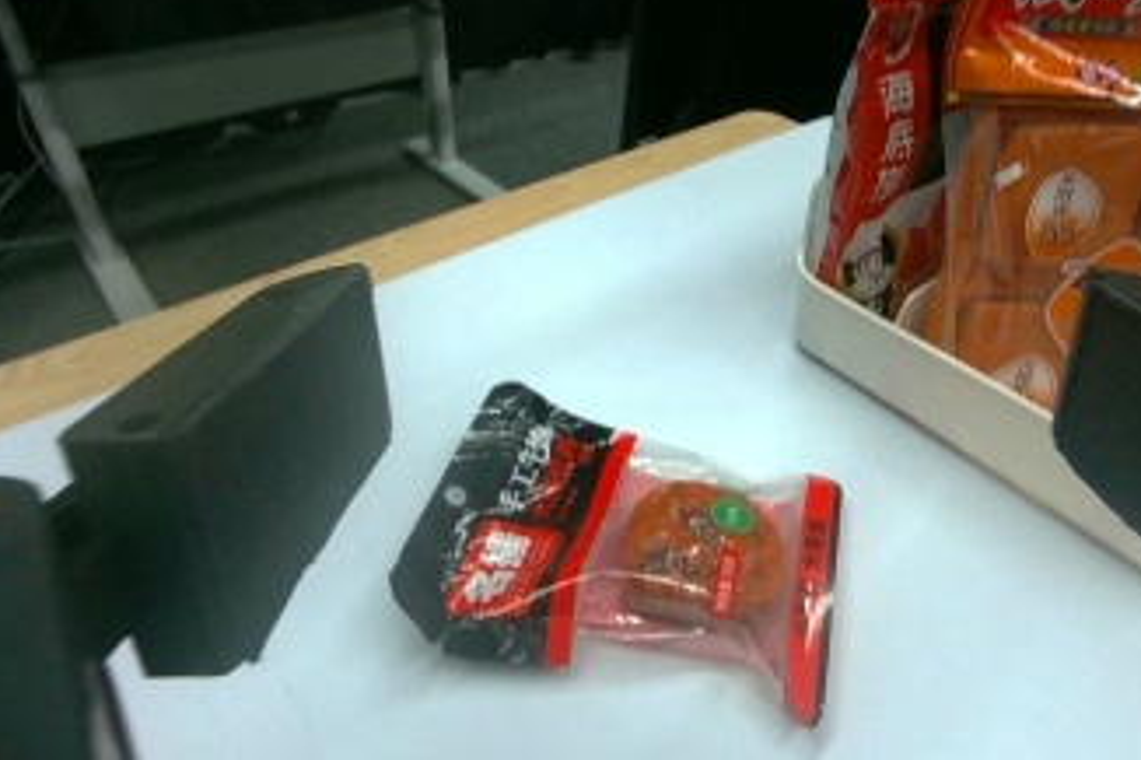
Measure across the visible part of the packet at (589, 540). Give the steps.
Physical span ~ 15.1 cm
Edge pixels: (428, 508), (830, 588)
Span in the image = sqrt((830 - 428)**2 + (588 - 508)**2) = 410 px
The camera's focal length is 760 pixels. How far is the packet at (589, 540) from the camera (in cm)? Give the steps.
Distance = focal length * physical span / span in the image = 760 * 15.1 / 410 = 28.0 cm
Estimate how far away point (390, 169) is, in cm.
190.8
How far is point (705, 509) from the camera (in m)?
0.288
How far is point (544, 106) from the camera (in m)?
2.285
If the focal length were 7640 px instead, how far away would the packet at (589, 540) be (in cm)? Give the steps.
Distance = focal length * physical span / span in the image = 7640 * 15.1 / 410 = 281.4 cm
